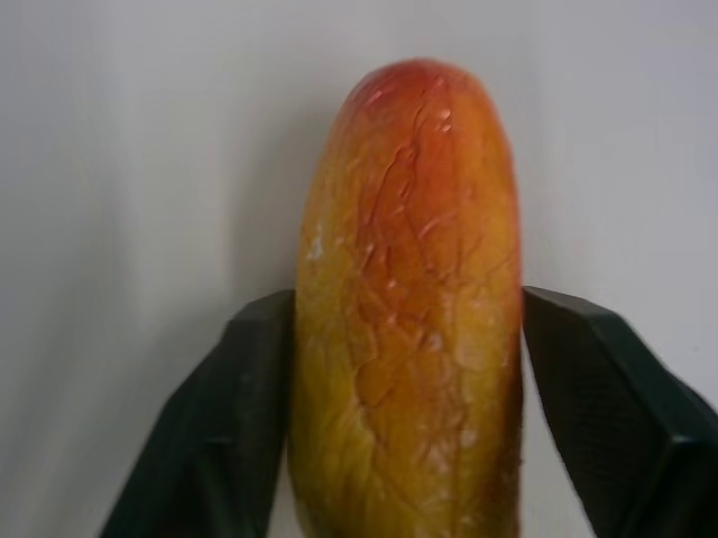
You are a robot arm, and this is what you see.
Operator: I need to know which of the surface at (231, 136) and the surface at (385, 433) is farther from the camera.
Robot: The surface at (231, 136)
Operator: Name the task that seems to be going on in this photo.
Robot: grasping a mango-like object
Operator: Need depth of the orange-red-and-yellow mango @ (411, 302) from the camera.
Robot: 6.9 centimetres
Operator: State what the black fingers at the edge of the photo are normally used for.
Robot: gripping and holding objects
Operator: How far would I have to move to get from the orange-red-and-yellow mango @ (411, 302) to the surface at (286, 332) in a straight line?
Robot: 2.4 centimetres
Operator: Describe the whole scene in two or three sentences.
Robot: A close-up view shows an elongated, mango-like object with a wrinkled, shiny surface, red-orange at the top and golden yellow lower down. Two blurry black gripper fingers are on either side of it. The background is a plain, pale grey-white surface.
